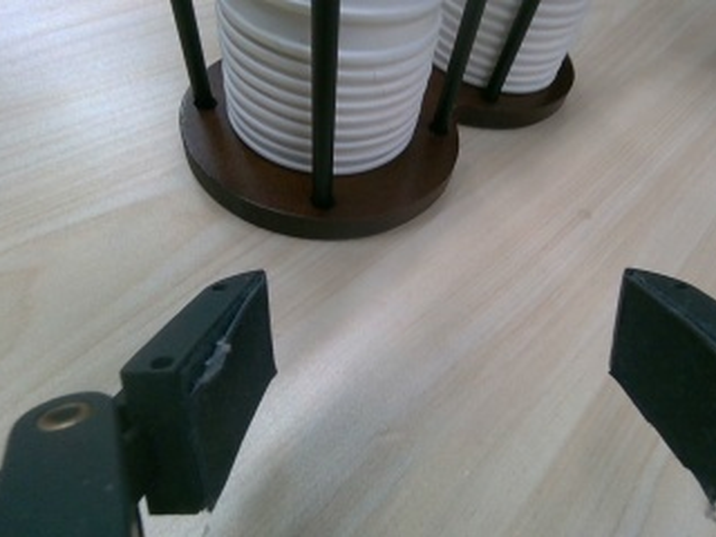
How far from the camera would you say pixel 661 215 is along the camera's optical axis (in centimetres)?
20.4

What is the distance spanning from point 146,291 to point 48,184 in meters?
0.06

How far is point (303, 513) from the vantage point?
118 mm

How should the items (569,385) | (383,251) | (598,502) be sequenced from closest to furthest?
(598,502) → (569,385) → (383,251)

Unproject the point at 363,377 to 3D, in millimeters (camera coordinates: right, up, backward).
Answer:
(2, -31, -141)

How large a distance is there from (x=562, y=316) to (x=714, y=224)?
106mm

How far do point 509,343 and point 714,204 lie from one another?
14.3 cm

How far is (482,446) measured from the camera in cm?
13.3

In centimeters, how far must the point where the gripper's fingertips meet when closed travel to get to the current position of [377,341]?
4.1

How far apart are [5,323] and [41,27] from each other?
14.8 cm

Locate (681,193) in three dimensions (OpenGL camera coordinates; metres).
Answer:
(0.152, 0.035, -0.215)

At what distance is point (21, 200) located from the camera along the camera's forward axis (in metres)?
0.16

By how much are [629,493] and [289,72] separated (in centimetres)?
15.5

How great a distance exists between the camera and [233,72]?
159 mm

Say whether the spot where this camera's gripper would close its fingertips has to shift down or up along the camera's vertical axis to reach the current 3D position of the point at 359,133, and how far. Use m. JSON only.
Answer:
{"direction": "up", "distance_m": 0.052}

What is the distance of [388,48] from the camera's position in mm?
140

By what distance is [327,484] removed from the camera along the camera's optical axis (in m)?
0.12

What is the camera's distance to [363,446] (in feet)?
0.42

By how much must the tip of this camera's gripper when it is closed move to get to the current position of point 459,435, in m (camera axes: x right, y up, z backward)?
(0.010, -0.039, -0.022)

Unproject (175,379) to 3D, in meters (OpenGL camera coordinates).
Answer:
(-0.024, -0.015, -0.065)

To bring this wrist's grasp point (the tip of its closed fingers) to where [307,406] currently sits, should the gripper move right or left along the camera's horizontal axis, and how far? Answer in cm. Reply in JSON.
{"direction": "left", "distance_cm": 3.2}

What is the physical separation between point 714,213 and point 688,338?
182 mm

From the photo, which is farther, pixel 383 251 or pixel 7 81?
pixel 7 81

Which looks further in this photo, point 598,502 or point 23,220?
point 23,220

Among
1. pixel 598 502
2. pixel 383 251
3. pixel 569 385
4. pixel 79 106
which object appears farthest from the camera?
pixel 79 106

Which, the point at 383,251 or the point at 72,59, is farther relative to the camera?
the point at 72,59

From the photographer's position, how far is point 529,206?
194mm
